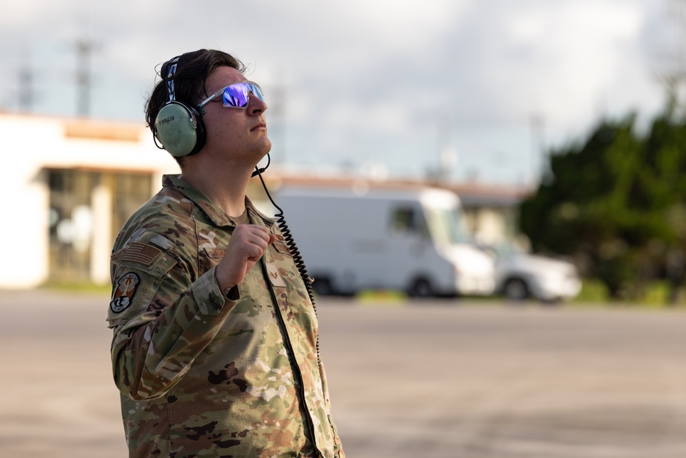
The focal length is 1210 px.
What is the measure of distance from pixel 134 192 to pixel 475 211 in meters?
19.9

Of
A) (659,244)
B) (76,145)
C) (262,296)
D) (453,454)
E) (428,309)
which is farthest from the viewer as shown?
(76,145)

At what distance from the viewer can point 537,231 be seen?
40031 mm

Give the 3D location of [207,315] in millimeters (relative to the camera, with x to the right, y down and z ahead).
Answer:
(-289, 184, 2582)

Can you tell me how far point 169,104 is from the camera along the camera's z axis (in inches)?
121

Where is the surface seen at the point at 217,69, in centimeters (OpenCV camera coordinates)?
(-32, -41, 311)

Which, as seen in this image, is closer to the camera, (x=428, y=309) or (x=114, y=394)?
(x=114, y=394)

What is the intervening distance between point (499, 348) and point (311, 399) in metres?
15.2

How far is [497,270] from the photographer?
32281 millimetres

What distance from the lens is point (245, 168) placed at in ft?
10.0

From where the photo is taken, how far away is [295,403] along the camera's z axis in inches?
116

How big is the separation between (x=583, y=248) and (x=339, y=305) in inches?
401

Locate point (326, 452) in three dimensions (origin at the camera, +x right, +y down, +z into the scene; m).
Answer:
(-0.04, 0.56, 3.03)

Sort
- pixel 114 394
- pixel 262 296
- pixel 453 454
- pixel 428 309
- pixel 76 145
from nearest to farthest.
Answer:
pixel 262 296, pixel 453 454, pixel 114 394, pixel 428 309, pixel 76 145

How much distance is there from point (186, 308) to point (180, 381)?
0.27m

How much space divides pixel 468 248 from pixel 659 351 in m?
14.8

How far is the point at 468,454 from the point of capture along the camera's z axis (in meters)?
8.76

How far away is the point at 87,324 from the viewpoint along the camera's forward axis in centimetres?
2223

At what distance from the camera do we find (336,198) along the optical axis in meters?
33.2

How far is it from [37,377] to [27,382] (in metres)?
0.48

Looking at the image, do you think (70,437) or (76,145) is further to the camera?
(76,145)

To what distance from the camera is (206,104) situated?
121 inches

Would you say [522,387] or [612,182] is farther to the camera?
[612,182]
